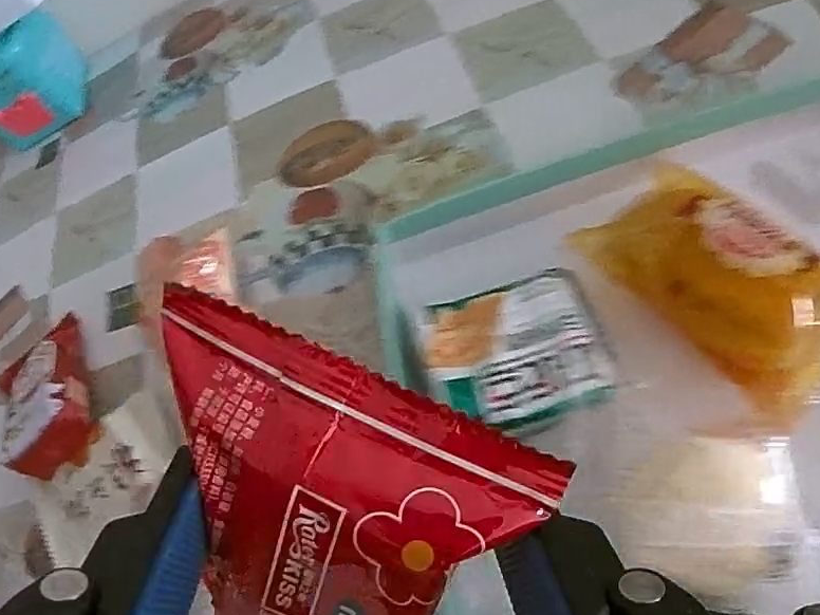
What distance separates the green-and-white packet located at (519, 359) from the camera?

8.4 in

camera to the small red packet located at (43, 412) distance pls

10.5 in

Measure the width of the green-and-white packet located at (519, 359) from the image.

2.4 in

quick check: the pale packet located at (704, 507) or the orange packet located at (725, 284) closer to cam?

The pale packet

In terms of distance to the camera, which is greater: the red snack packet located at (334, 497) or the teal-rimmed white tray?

The teal-rimmed white tray

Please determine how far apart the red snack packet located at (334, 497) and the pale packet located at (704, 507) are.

4.9 in

